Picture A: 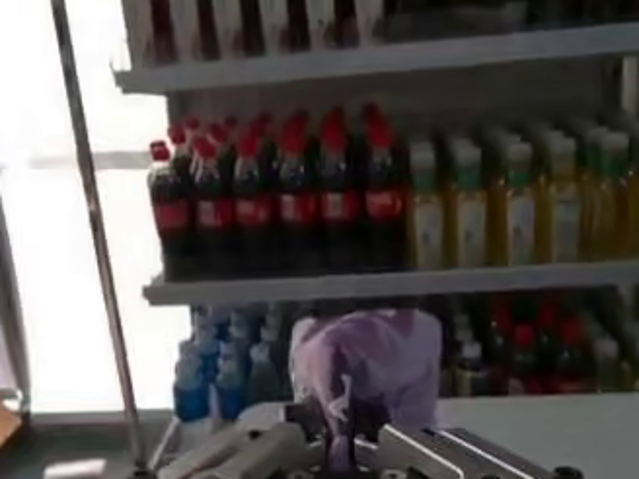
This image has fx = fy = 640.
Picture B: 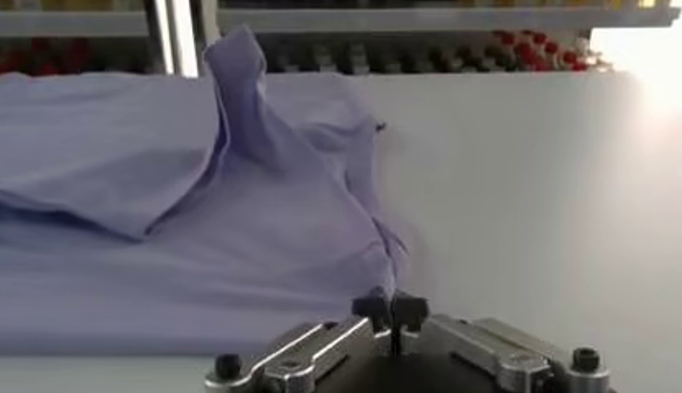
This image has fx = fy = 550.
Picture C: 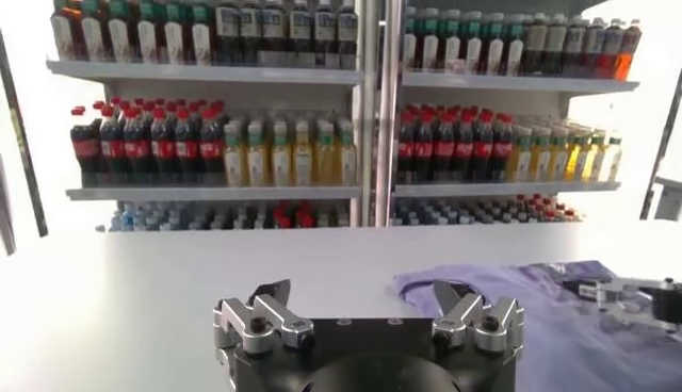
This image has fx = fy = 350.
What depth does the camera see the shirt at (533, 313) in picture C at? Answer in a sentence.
Along the camera's viewing axis, the shirt at (533, 313) in picture C is 384 mm out.
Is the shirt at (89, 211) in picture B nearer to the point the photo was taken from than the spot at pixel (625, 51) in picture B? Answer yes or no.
Yes
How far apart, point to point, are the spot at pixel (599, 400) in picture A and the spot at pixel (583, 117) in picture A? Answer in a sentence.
Taking depth into account, the spot at pixel (599, 400) in picture A and the spot at pixel (583, 117) in picture A are 771 mm apart.
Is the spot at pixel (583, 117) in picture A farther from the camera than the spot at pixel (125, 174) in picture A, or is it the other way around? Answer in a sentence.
Between the spot at pixel (583, 117) in picture A and the spot at pixel (125, 174) in picture A, the object deeper in the scene is the spot at pixel (125, 174) in picture A.
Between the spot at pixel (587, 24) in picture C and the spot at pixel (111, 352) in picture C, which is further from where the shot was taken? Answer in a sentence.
Of the pair the spot at pixel (111, 352) in picture C and the spot at pixel (587, 24) in picture C, the one farther out is the spot at pixel (587, 24) in picture C.
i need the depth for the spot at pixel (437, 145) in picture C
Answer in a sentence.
Looking through the camera, the spot at pixel (437, 145) in picture C is about 1185 mm away.
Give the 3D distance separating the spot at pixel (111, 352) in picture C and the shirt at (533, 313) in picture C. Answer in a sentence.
Taking depth into account, the spot at pixel (111, 352) in picture C and the shirt at (533, 313) in picture C are 434 mm apart.
